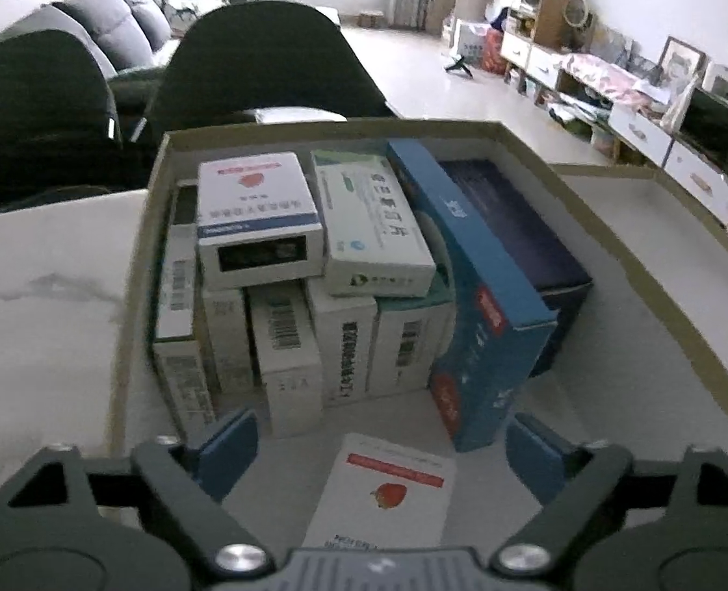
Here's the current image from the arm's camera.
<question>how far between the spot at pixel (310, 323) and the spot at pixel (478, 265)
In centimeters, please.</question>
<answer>8.5 cm</answer>
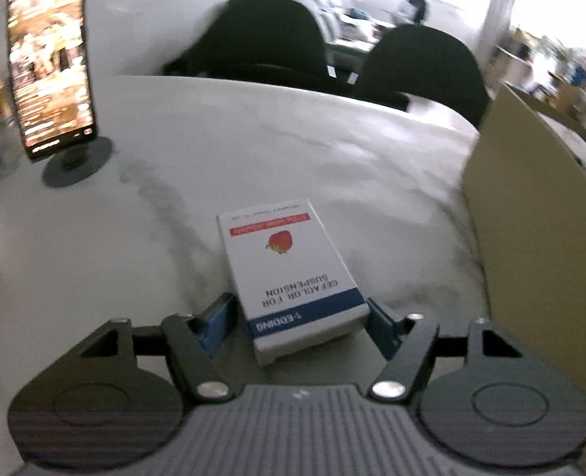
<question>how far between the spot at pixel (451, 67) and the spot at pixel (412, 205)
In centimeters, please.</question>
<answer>80.5 cm</answer>
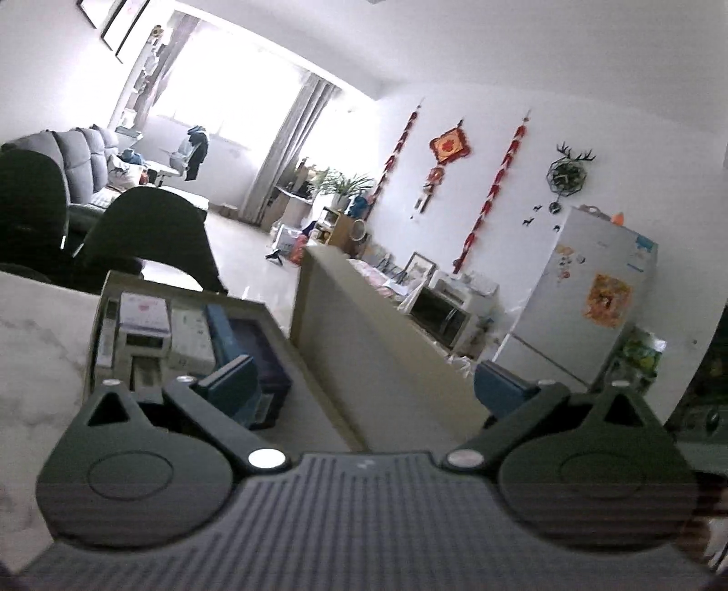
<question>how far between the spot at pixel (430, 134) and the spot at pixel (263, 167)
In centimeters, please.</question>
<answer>244.5 cm</answer>
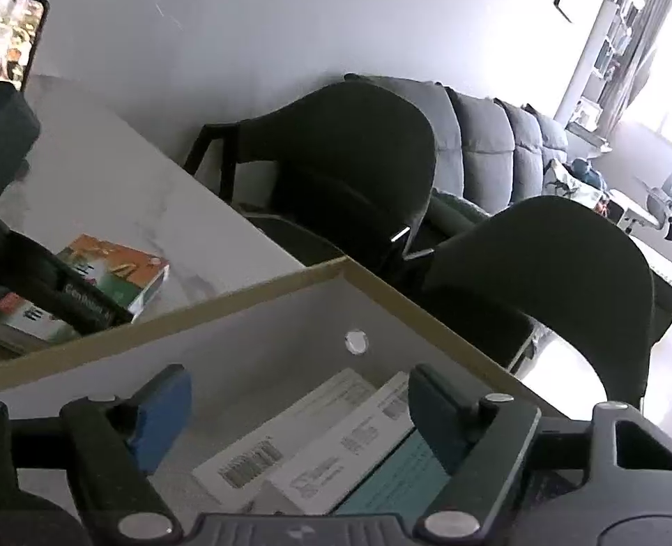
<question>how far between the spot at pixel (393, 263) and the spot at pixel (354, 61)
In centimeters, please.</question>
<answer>72.2 cm</answer>
